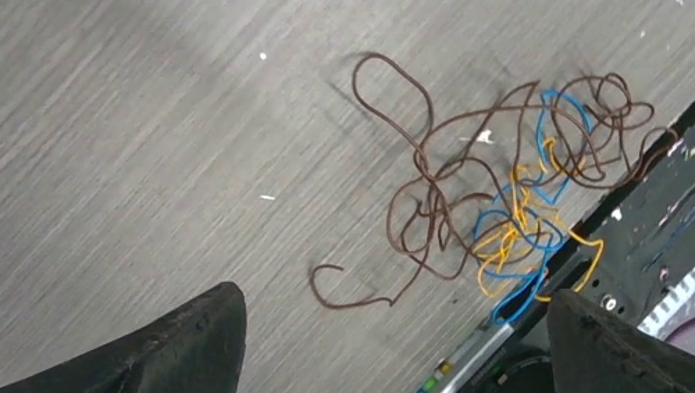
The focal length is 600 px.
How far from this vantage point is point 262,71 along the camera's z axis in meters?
0.282

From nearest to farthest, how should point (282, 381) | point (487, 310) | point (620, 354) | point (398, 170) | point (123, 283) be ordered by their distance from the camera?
point (620, 354)
point (123, 283)
point (398, 170)
point (282, 381)
point (487, 310)

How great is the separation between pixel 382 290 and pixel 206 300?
226 millimetres

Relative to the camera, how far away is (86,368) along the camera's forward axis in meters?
0.095

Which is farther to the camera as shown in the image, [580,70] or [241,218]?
[580,70]

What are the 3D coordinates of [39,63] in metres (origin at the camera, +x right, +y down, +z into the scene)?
(-0.123, -0.053, 0.255)

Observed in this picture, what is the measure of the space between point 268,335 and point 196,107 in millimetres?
133

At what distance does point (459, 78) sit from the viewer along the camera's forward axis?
31.3cm

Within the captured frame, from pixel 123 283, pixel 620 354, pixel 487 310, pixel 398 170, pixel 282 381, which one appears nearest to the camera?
pixel 620 354

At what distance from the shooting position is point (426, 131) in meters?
0.319

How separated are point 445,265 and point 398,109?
4.11 inches

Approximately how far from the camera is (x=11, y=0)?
24.4cm

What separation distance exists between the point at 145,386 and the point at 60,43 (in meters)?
0.203

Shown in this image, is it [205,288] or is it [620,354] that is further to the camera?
[205,288]

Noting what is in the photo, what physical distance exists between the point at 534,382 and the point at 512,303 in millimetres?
52

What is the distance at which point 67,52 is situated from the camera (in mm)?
256

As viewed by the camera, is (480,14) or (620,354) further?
(480,14)

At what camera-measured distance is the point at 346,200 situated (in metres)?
0.321

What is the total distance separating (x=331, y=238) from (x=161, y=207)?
0.087 metres

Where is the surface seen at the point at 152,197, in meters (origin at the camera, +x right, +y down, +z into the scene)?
(-0.090, 0.001, 0.289)

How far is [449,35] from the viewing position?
0.302 metres

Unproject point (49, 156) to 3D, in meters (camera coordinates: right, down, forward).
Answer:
(-0.126, -0.017, 0.269)

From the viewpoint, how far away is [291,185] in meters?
0.308
